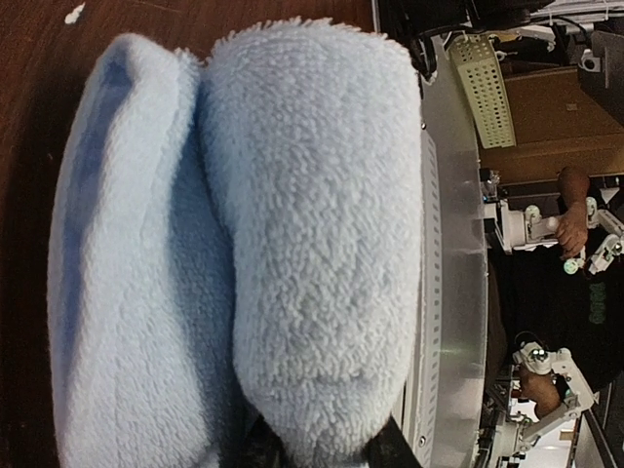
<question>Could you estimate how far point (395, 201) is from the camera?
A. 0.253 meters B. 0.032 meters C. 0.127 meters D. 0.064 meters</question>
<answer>D</answer>
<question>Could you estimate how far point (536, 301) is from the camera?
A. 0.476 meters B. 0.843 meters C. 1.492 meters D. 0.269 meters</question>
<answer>B</answer>
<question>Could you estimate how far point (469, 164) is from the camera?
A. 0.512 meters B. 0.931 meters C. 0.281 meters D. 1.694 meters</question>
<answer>A</answer>
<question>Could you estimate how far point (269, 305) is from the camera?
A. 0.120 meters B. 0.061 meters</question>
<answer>B</answer>
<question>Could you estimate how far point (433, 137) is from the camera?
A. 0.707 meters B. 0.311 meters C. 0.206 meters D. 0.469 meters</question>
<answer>B</answer>
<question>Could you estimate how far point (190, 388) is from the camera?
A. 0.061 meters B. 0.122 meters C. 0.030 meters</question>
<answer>A</answer>
